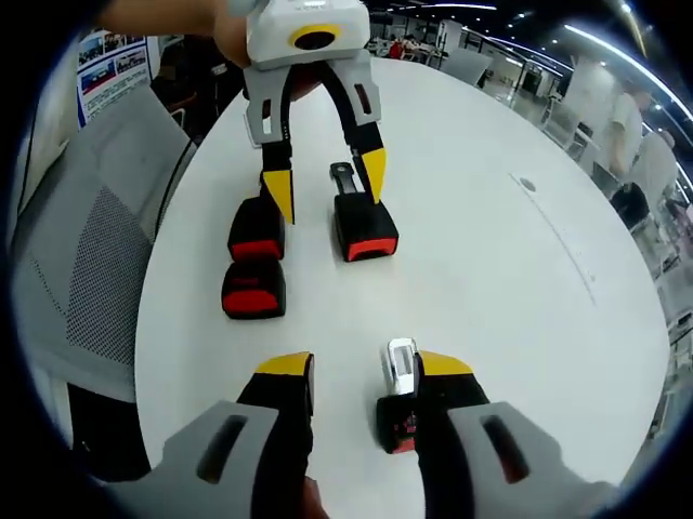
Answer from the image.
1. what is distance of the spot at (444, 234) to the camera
244 millimetres
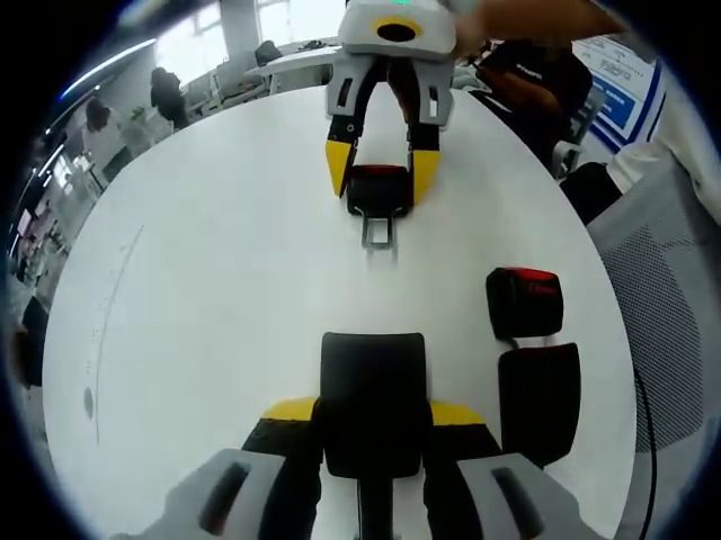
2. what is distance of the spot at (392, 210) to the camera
171 millimetres
